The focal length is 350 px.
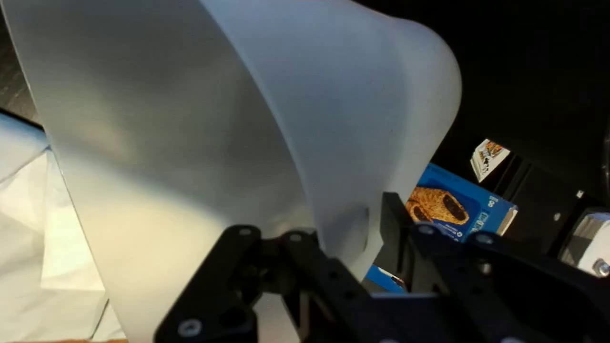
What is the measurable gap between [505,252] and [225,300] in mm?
88

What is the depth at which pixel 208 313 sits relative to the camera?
0.088 metres

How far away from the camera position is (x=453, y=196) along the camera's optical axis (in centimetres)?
51.6

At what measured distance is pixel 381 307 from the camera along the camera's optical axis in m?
0.081

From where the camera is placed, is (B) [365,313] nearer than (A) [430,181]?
Yes

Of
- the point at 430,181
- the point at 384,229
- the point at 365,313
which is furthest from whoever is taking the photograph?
the point at 430,181

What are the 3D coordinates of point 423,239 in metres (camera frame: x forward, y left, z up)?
(0.121, -0.040, -0.023)

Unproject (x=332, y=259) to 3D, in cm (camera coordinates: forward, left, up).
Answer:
(10.8, -0.8, -2.7)

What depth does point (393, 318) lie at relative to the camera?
0.077 m

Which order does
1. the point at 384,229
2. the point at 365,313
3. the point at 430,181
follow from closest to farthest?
1. the point at 365,313
2. the point at 384,229
3. the point at 430,181

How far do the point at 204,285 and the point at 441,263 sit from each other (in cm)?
6.8

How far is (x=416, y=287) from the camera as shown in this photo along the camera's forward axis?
0.391 feet

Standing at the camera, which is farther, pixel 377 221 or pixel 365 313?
pixel 377 221

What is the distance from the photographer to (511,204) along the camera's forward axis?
20.17 inches

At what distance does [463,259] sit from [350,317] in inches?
1.70

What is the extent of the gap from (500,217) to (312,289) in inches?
19.59

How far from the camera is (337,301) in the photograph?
0.296 ft

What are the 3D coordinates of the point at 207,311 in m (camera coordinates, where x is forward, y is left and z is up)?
(0.088, 0.025, -0.035)

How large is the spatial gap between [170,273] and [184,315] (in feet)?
0.576

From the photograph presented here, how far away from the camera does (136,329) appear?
0.790 feet

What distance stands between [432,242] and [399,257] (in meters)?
0.022

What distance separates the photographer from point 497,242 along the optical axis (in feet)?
0.387
